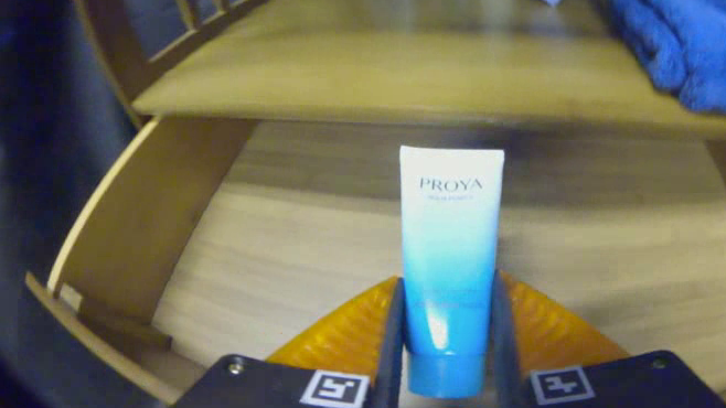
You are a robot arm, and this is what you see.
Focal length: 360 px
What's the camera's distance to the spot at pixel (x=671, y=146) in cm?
27.1 cm.

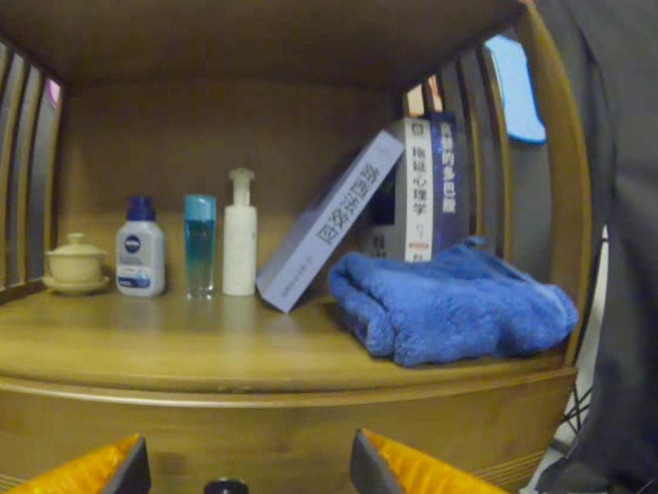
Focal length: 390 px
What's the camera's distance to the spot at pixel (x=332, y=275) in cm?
39.6 cm.

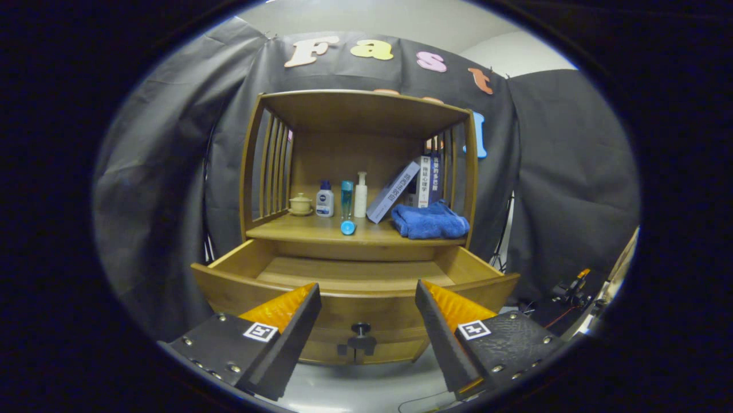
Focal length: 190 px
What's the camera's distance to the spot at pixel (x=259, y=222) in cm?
43.8 cm.

